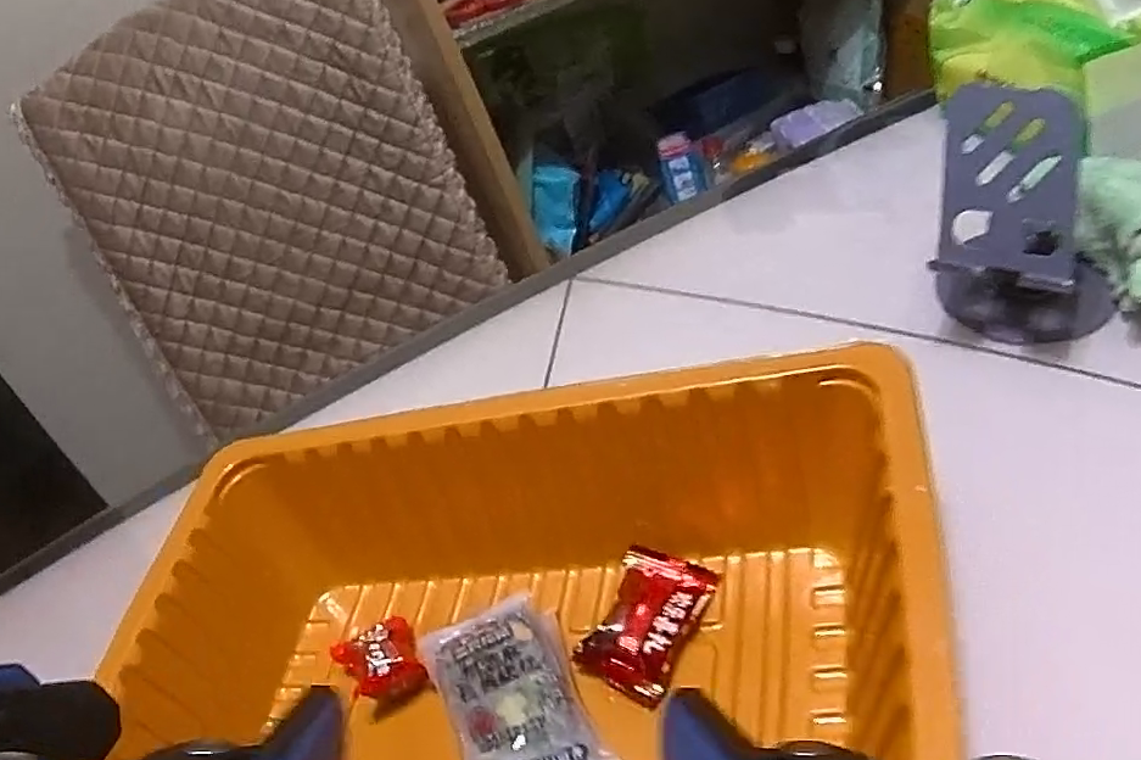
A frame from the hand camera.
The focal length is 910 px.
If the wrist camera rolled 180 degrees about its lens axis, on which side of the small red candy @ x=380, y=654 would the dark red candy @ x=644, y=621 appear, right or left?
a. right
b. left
b
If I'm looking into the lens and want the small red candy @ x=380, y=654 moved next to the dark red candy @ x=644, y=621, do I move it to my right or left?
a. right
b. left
b
